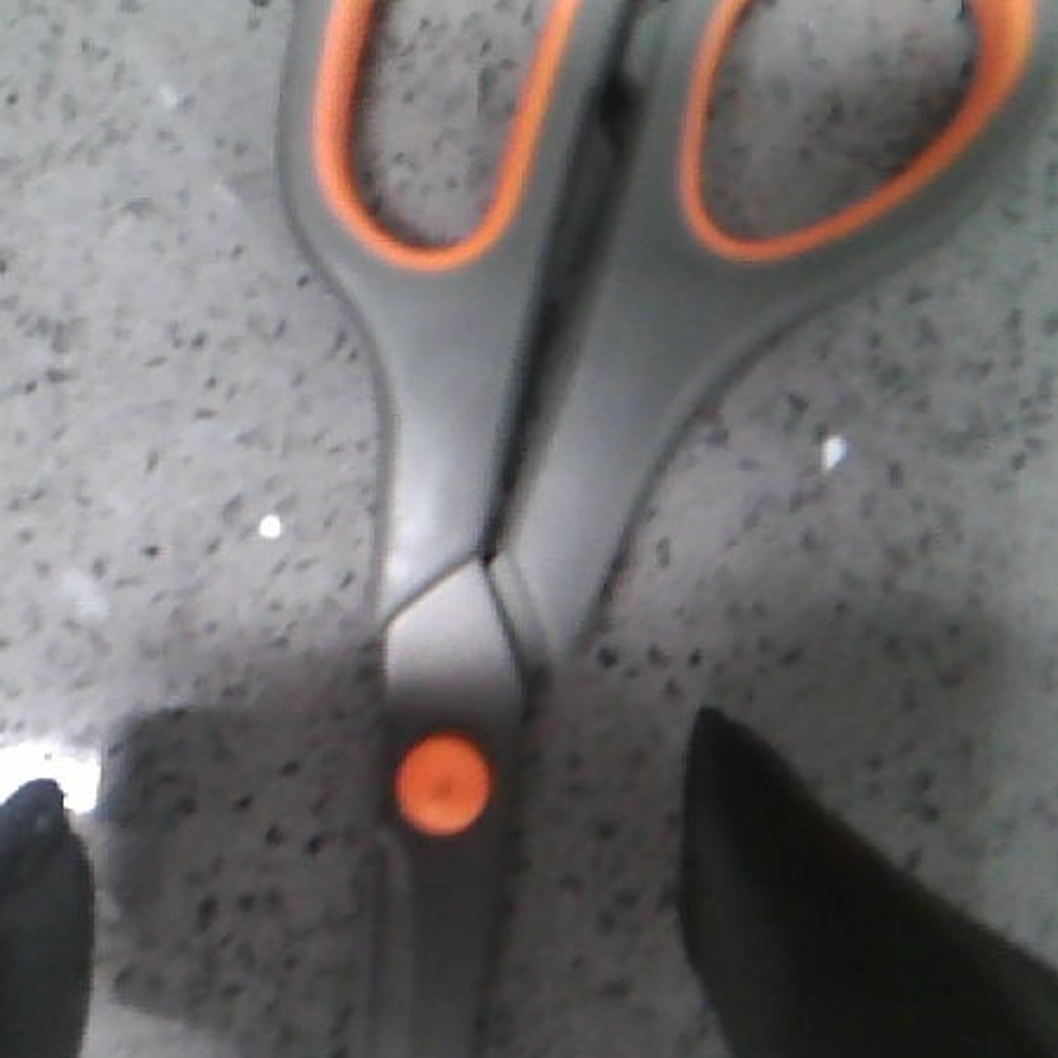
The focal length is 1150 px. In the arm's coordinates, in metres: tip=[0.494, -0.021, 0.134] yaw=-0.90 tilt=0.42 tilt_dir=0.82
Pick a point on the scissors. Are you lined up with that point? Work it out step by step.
Scissors: at (494, 570)
Spot straight below the gripper: (403, 836)
Gap right in the picture ≈ 0.010 m
Gap up in the picture ≈ 0.029 m
Picture right, in the arm's axes = (cos(yaw), sin(yaw)) = (cos(-0.90), sin(-0.90)) = (0.622, -0.783)
Picture up, in the arm's axes = (-sin(yaw), cos(yaw)) = (0.783, 0.622)
Move = gap right * picture right + gap up * picture up = 0.010 * (0.622, -0.783) + 0.029 * (0.783, 0.622) = (0.029, 0.010) m
New position = tip + move = (0.494, -0.021) + (0.029, 0.010) = (0.523, -0.011) m
Distance to move = sqrt(0.029^2 + 0.010^2) = 0.031 m
Lined up (within 0.02 m)? 0.031 >= 0.02, so no
